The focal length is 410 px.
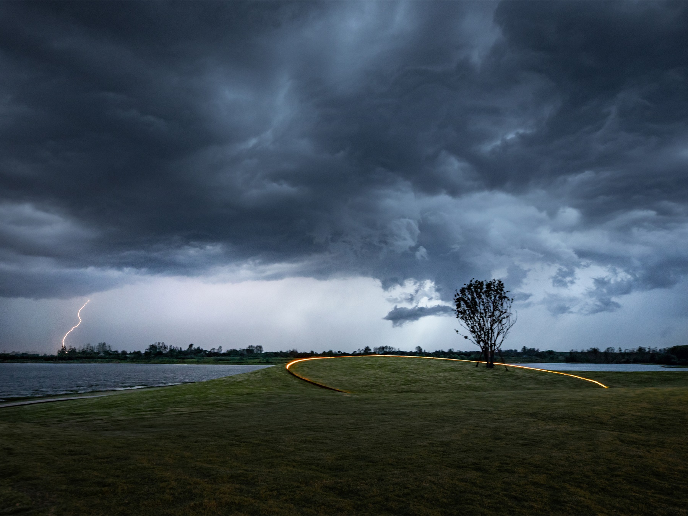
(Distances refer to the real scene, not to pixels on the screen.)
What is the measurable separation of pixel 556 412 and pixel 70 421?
53.2ft

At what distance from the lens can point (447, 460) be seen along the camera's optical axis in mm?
8084

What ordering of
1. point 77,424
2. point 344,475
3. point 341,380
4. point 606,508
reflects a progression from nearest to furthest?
point 606,508 → point 344,475 → point 77,424 → point 341,380

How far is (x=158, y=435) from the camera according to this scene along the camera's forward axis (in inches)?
418

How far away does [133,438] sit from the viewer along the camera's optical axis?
988 centimetres

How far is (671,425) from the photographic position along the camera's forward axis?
10995mm

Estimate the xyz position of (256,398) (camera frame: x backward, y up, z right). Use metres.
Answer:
(-21.15, -7.47, -4.71)

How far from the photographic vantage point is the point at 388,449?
9.00 m

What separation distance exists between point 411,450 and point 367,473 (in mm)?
1927

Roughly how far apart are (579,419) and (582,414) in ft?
2.33

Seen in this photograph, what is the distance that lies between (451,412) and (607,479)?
7.16m

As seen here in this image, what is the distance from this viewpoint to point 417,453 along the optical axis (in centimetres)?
861

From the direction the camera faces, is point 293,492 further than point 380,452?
No

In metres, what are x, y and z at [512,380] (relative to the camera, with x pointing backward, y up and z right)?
(-29.19, -8.54, 11.42)

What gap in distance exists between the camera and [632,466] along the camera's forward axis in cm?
780

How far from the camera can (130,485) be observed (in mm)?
6176

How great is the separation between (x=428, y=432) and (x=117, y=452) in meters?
7.35

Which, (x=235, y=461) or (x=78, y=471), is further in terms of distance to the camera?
(x=235, y=461)

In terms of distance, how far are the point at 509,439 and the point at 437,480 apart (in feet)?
12.4

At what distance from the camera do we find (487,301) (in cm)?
3513

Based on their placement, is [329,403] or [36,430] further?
[329,403]

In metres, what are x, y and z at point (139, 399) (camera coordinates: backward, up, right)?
(-19.95, -7.34, -10.53)

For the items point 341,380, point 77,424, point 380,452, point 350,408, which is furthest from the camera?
point 341,380
